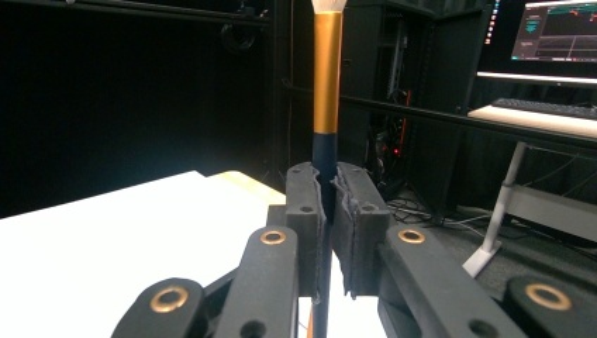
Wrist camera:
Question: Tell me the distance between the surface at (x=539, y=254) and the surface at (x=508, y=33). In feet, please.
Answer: ~3.5 feet

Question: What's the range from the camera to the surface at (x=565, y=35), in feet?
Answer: ~3.7 feet

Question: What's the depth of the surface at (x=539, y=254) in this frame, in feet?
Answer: ~4.9 feet

